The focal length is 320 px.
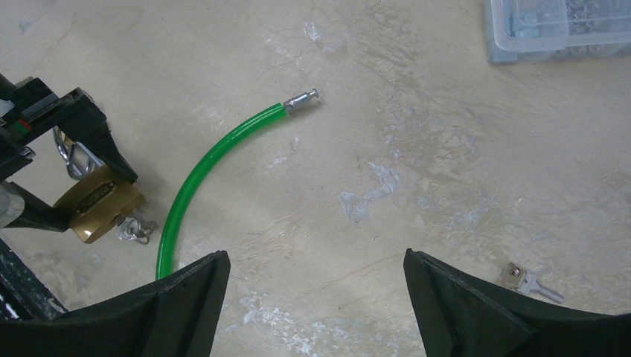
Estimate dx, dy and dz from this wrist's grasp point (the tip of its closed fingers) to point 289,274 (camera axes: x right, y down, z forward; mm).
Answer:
(-26, 45, 137)

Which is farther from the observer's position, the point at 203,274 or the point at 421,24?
the point at 421,24

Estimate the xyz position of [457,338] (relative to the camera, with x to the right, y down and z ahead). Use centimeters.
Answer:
(3.9, 4.5, 9.2)

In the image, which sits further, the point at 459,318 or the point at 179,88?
the point at 179,88

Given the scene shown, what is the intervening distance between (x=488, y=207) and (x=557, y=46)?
0.136 m

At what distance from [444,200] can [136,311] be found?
25.1cm

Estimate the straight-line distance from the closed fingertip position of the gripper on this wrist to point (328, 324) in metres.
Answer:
0.153

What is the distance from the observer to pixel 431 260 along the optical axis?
0.395 feet

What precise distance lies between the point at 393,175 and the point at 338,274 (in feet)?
0.321

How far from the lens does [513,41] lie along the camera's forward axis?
0.829ft

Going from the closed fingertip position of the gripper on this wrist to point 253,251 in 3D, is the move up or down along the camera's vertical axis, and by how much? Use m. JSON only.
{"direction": "down", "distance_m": 0.026}

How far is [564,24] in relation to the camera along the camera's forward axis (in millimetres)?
247

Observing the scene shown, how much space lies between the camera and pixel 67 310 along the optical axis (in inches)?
12.02

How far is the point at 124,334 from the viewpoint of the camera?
2.63 inches

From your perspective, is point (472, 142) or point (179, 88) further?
point (179, 88)

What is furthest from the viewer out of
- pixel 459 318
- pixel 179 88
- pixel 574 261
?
pixel 179 88

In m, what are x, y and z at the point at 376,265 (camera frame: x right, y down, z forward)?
(0.047, 0.070, 0.275)

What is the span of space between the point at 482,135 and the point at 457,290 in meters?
0.224

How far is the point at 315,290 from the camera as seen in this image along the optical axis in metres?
0.278

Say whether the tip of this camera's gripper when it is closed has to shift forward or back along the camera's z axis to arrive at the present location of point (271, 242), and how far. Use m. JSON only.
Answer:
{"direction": "forward", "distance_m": 0.143}

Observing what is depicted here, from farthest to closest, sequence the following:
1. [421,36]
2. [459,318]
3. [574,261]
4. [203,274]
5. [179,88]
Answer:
[179,88] → [421,36] → [574,261] → [203,274] → [459,318]

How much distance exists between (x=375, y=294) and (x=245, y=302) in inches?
4.49

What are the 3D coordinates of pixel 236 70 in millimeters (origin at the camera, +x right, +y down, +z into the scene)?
(-83, -110, 317)

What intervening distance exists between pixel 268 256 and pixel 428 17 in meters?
0.266

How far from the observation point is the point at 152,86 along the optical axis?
32.7cm

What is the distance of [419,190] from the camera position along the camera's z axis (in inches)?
10.99

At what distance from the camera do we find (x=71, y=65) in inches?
13.48
